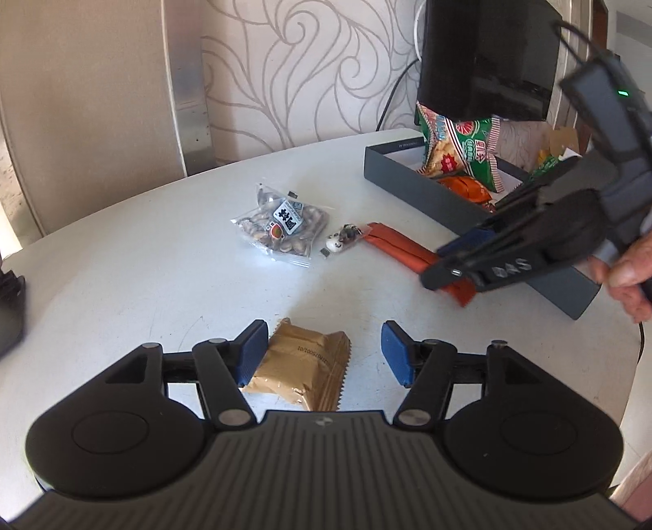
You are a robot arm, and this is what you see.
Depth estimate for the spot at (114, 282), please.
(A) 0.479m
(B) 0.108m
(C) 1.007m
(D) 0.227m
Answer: (D) 0.227m
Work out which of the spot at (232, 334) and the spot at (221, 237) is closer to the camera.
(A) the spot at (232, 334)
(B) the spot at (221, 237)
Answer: (A) the spot at (232, 334)
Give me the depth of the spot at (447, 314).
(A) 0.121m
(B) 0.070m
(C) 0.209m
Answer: (C) 0.209m
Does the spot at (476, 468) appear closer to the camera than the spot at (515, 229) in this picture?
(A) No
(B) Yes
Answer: (B) Yes
